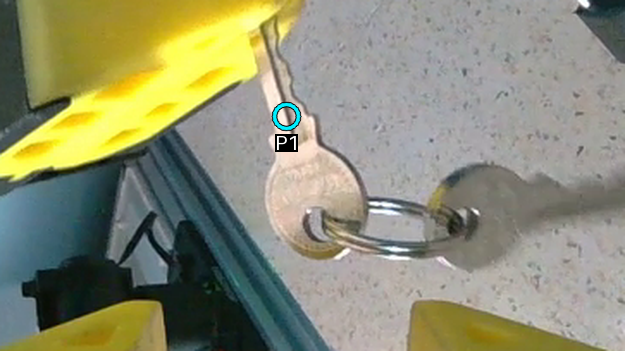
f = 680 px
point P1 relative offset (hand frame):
Right: 0.0 cm / up: 2.5 cm / forward: 1.7 cm.
